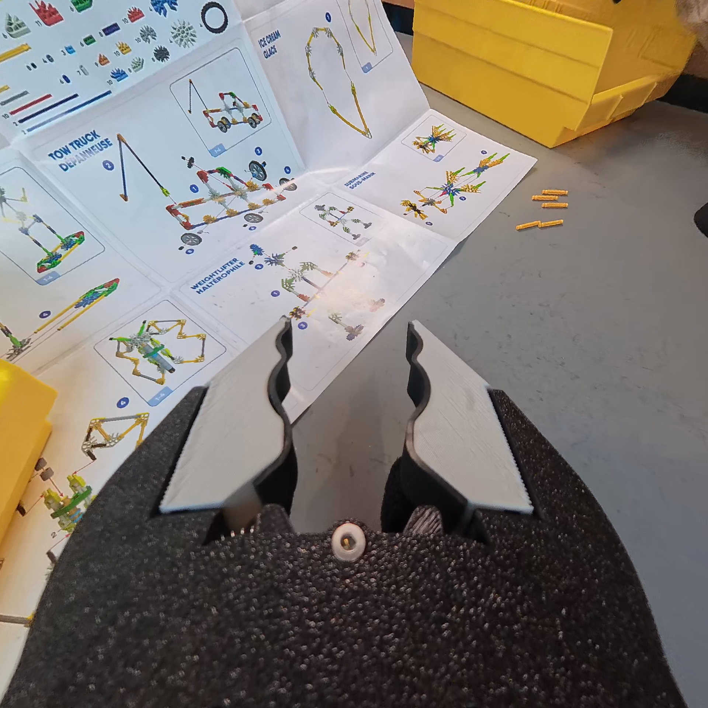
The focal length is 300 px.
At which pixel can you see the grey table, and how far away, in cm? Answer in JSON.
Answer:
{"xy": [555, 344], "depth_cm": 21.1}

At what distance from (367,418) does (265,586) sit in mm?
133

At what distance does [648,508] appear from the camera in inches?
6.17

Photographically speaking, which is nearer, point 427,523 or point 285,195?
point 427,523

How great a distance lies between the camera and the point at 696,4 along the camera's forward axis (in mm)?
292

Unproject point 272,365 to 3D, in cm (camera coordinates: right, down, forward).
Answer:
(-2.8, 0.4, 10.2)

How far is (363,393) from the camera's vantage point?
186 millimetres

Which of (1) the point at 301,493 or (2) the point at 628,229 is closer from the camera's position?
(1) the point at 301,493

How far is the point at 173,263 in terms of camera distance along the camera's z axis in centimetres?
23.6

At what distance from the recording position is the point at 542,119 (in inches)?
13.65

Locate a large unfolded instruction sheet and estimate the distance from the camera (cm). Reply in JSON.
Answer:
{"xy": [229, 199], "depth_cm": 27.4}

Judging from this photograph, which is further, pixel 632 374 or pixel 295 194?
pixel 295 194

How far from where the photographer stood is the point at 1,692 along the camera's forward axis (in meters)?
0.115

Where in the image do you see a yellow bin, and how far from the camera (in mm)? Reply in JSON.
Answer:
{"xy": [517, 65], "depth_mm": 336}

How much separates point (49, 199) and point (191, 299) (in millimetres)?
123

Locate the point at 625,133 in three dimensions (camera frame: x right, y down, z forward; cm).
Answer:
(35.3, -28.7, 38.7)

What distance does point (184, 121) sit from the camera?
23.9cm

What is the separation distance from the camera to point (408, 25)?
0.590 meters

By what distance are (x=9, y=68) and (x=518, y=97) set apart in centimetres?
45.9

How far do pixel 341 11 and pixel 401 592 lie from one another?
1.454 feet
